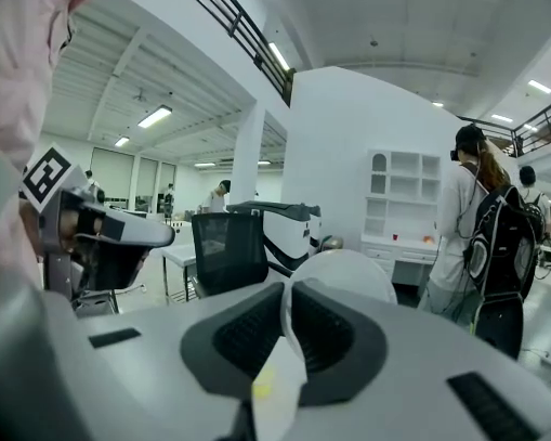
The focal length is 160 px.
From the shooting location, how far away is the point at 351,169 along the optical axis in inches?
80.66

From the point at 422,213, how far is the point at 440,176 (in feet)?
1.779

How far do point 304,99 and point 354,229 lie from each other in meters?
2.317

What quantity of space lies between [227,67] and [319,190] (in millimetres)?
1929

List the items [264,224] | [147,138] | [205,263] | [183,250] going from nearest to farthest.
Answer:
[205,263] < [264,224] < [183,250] < [147,138]

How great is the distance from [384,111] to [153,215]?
664.0 centimetres

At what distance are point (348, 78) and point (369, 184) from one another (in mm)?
1911

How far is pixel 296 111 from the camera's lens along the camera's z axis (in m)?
2.420

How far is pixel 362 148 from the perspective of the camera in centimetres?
195.1

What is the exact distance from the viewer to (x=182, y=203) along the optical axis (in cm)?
477.1

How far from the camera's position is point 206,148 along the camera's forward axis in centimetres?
438.0

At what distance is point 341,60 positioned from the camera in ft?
11.581

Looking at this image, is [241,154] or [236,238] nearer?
[236,238]

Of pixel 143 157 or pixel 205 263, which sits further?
pixel 143 157

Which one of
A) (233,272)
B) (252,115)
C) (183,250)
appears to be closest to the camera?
(233,272)

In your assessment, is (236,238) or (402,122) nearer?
(236,238)

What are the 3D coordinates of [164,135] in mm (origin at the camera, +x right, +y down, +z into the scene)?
(-2979, -2122, 3511)

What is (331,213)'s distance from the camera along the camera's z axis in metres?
2.225

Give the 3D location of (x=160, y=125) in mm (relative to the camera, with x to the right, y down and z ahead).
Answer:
(-2610, -2033, 2880)

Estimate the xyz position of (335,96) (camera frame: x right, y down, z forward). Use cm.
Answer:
(94.0, -197.8, 207.2)

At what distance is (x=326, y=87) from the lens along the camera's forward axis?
2127 mm

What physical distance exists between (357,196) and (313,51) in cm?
457.0

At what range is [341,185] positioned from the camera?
6.995 feet
